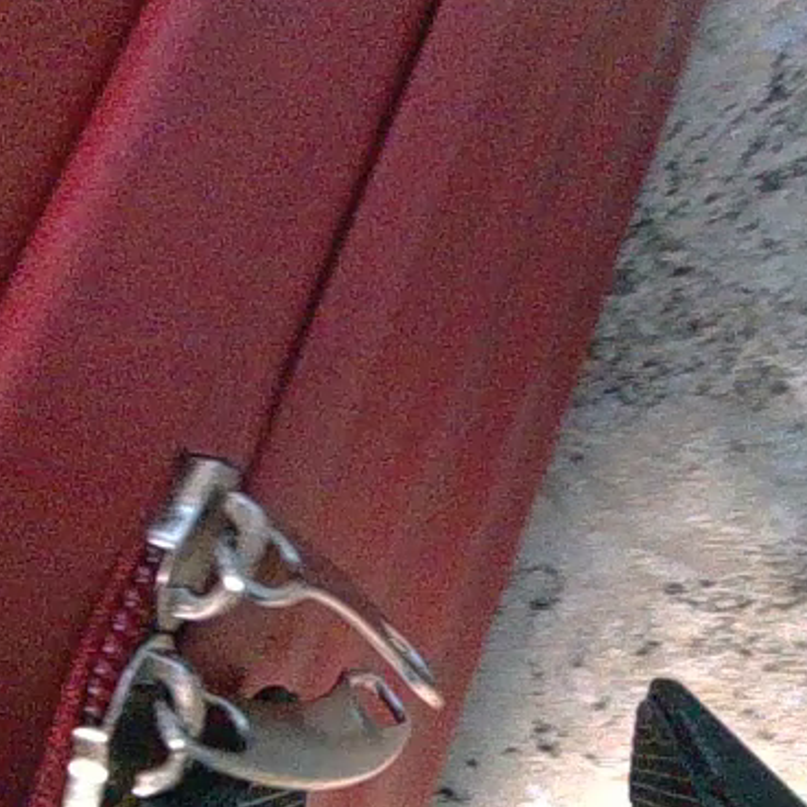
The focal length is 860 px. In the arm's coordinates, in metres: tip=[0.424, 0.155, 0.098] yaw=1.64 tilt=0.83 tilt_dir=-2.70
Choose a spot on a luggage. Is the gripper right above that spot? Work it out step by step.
Luggage: at (263, 197)
Where the gripper would land: (636, 704)
Error right in the picture ≈ -0.004 m
Error up in the picture ≈ 0.047 m
Picture right, in the arm's axes = (cos(yaw), sin(yaw)) = (cos(1.64), sin(1.64)) = (-0.069, 0.998)
Picture up, in the arm's axes = (-sin(yaw), cos(yaw)) = (-0.998, -0.069)
Move = error right × picture right + error up × picture up = -0.004 × (-0.069, 0.998) + 0.047 × (-0.998, -0.069) = (-0.047, -0.007) m
New position = tip + move = (0.424, 0.155) + (-0.047, -0.007) = (0.377, 0.148) m
Distance to move = √((-0.047)² + (-0.007)²) = 0.048 m
Lined up (within 0.02 m)? 0.048 ≥ 0.02, so no
